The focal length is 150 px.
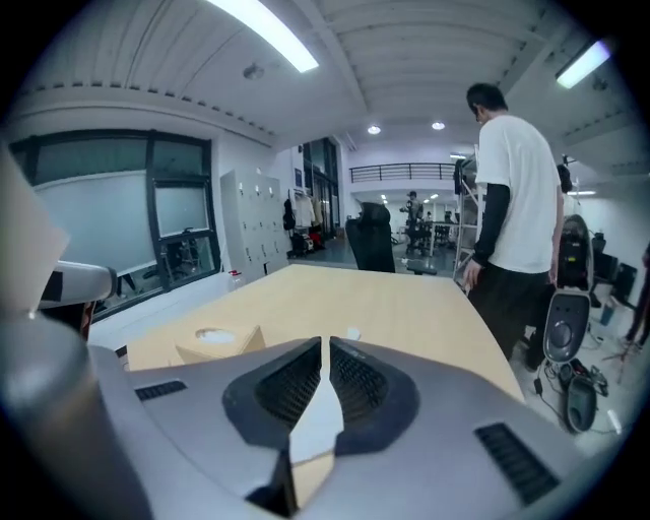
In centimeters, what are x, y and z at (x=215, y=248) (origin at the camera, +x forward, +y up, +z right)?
(222.5, 23.2, -177.3)

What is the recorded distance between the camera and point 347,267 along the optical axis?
103.56 inches

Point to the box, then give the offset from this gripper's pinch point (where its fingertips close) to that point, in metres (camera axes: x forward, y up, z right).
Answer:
(218, 345), offset (0.140, -0.111, -0.199)

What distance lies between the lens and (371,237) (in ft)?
3.519

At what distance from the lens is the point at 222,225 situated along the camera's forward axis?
202.6 cm

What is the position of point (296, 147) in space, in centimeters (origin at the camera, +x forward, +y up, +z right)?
(332.1, 288.2, -70.2)

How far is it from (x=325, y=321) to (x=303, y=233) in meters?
3.444

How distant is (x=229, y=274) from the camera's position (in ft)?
7.461

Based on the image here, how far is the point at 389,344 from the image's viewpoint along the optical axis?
333 mm

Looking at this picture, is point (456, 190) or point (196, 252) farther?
point (196, 252)

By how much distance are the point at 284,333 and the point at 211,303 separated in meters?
0.400

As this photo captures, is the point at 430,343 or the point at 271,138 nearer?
the point at 430,343

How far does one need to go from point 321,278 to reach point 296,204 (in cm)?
284.2

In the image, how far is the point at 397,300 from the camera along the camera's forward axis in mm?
530

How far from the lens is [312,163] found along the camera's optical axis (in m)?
4.512

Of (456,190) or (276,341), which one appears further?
(456,190)

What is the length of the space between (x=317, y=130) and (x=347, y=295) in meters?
2.881

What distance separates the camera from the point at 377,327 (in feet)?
1.316
